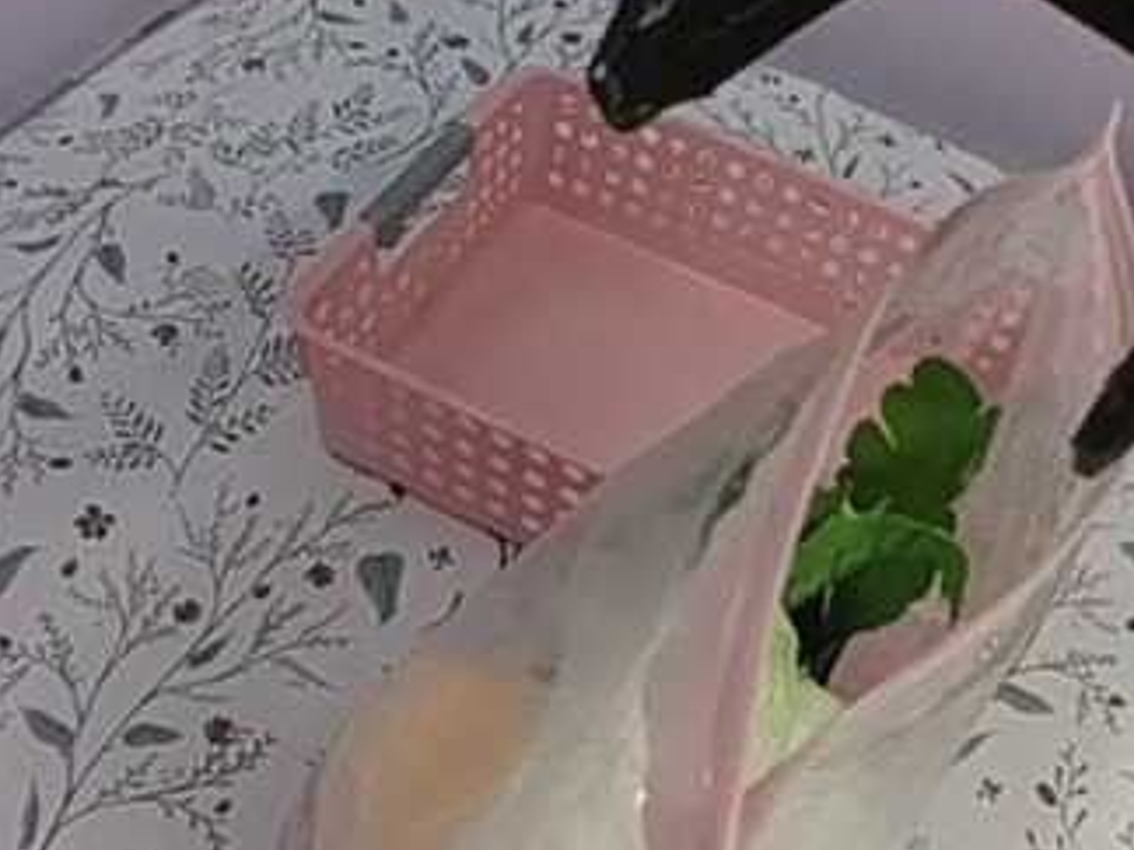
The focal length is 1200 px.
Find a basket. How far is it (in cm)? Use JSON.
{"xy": [614, 278], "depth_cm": 59.3}
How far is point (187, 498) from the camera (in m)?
0.463
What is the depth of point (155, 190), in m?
0.578
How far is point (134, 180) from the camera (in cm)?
57.8
